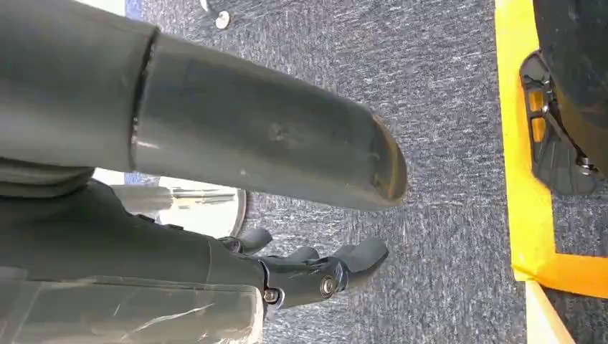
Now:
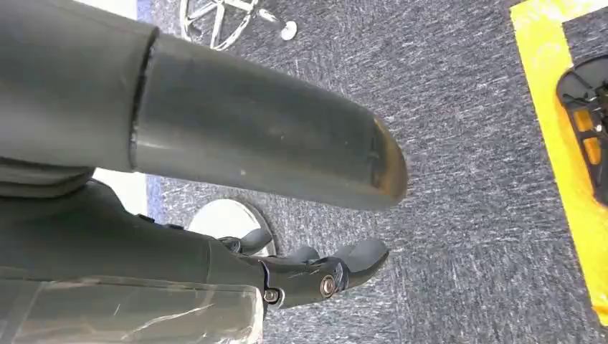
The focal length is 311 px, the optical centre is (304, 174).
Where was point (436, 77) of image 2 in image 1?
[416, 45]
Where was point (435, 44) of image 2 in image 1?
[421, 12]
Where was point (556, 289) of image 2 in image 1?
[485, 248]
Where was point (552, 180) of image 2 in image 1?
[501, 154]
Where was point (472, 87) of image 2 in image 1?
[447, 59]
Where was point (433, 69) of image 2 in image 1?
[415, 37]
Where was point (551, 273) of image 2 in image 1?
[484, 235]
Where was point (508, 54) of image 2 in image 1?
[485, 31]
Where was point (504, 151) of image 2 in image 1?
[465, 123]
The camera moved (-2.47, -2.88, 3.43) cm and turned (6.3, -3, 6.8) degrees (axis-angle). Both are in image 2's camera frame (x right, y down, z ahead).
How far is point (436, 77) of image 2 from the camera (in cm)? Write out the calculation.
In image 1: (416, 45)
Lens distortion: small
Corrected for the turn = (416, 45) rotated by (-6.3, 3, -6.8) degrees = (416, 69)
Shift in x = 416 - 436 = -20 px
Pixels from centre = 416 - 304 = 112 px
Depth = (focal length * move right - pixels from centre * move ahead) / shift = (311 * (-2.47) - 112 * 3.43) / (-20) = (-768.17 - 384.16) / (-20) = -1152.33 / (-20) = 57.6 cm
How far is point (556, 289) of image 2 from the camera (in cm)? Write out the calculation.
In image 1: (485, 248)
Lens distortion: small
Corrected for the turn = (485, 248) rotated by (-6.3, 3, -6.8) degrees = (524, 264)
Shift in x = 524 - 556 = -32 px
Pixels from centre = 524 - 304 = 220 px
Depth = (focal length * move right - pixels from centre * move ahead) / shift = (311 * (-2.47) - 220 * 3.43) / (-32) = (-768.17 - 754.6) / (-32) = -1522.77 / (-32) = 47.6 cm
